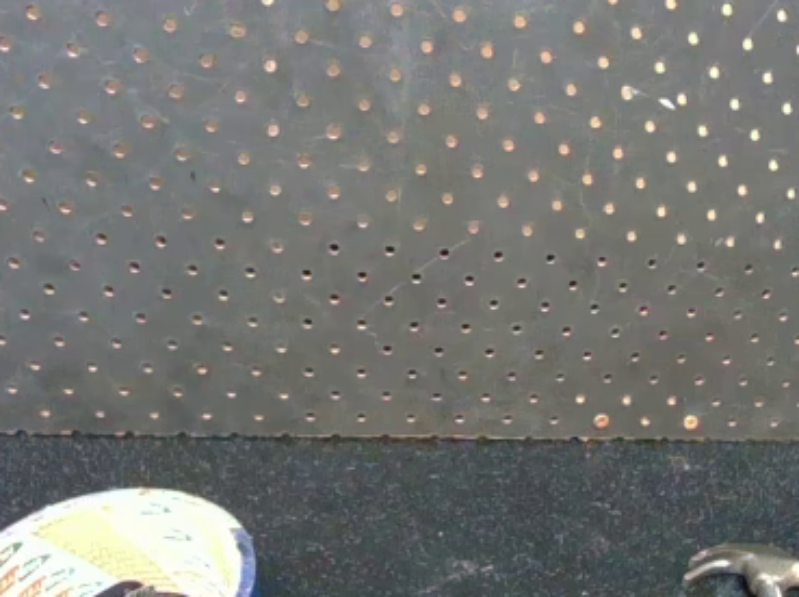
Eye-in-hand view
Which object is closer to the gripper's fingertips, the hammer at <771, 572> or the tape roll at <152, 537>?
the tape roll
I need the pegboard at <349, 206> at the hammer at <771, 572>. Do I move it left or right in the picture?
right
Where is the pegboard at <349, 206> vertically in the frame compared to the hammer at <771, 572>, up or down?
up
